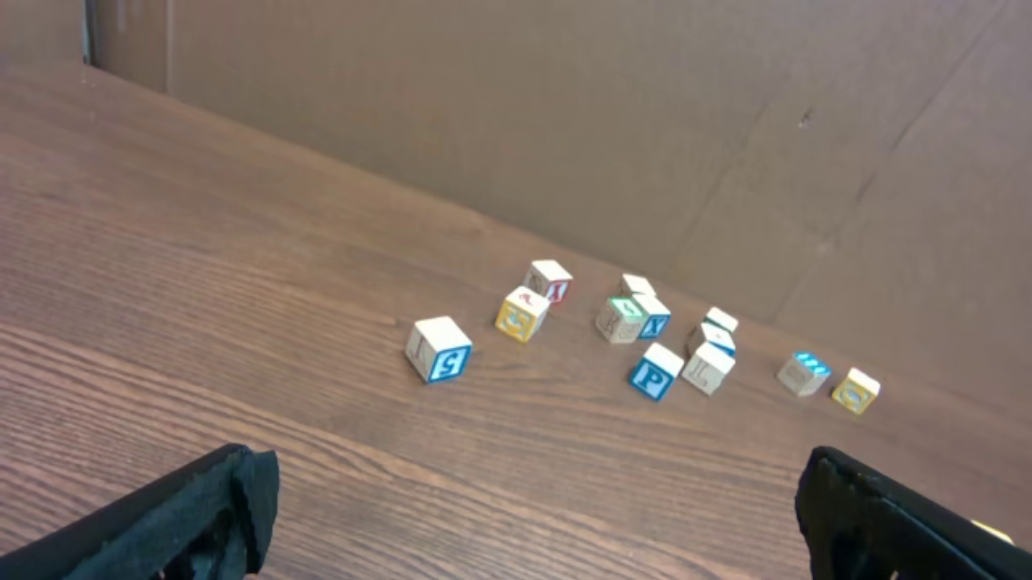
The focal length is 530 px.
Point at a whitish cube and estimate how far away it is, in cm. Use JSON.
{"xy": [653, 376], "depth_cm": 42.3}
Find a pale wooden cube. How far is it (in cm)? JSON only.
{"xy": [439, 348], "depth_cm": 34.1}
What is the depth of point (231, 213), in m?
0.439
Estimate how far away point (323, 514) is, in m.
0.252
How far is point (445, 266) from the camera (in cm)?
48.9
